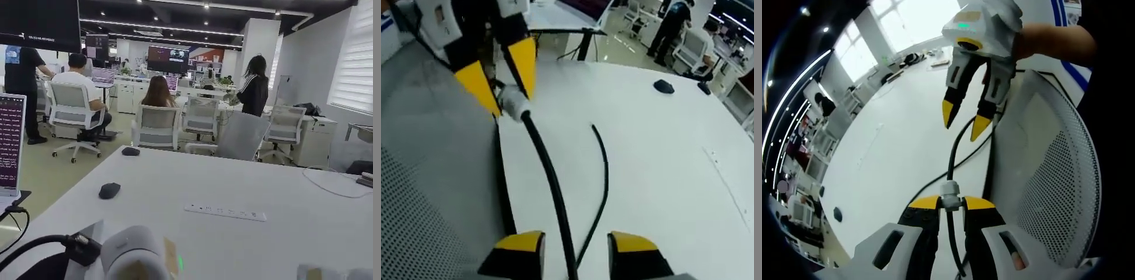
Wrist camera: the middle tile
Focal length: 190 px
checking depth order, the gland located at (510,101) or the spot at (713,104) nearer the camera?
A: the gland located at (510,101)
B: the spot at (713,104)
A: the gland located at (510,101)
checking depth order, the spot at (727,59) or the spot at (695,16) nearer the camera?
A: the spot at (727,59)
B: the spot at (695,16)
A: the spot at (727,59)
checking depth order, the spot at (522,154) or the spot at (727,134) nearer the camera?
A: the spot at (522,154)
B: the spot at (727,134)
A: the spot at (522,154)
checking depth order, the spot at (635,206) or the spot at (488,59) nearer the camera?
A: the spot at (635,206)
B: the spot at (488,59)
A: the spot at (635,206)
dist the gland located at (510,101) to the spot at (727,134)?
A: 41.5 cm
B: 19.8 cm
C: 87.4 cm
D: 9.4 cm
C: 87.4 cm
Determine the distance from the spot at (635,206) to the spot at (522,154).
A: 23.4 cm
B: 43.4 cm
A: 23.4 cm
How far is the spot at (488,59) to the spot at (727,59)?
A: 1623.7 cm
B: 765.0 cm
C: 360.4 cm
C: 360.4 cm
